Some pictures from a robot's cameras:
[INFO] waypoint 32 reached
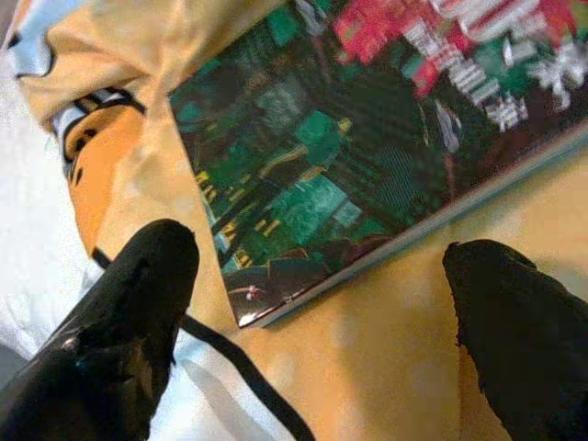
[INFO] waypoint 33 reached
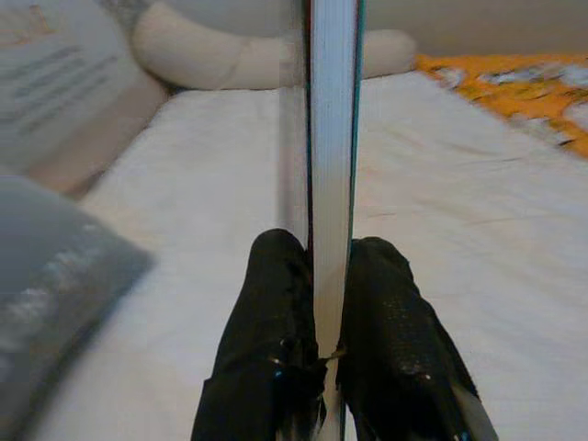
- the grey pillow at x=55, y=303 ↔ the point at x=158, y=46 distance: 819 mm.
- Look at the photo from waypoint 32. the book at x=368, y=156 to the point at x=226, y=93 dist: 87 mm.
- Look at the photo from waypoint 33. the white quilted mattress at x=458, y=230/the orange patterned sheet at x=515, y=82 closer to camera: The white quilted mattress.
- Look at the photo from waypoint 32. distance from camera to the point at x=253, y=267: 144 mm.
